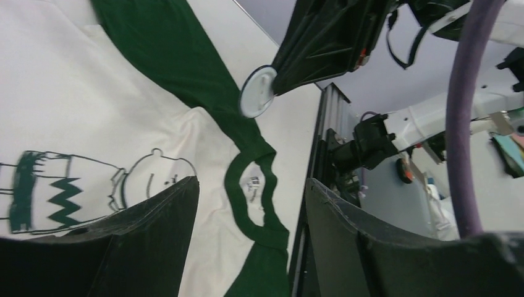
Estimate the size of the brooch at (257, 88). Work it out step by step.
Physical span ≈ 4.1 cm
Edge pixels: (255, 117), (260, 66)
Span in pixels = sqrt((260 - 255)^2 + (117 - 66)^2) = 51 px
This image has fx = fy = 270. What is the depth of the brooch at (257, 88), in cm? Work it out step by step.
Distance = focal length * physical span / span in pixels = 270 * 4.1 / 51 = 21.7 cm
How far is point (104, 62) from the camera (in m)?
0.340
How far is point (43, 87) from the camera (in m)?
0.284
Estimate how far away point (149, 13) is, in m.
0.431
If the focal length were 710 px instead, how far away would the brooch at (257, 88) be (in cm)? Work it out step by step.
Distance = focal length * physical span / span in pixels = 710 * 4.1 / 51 = 57.1 cm
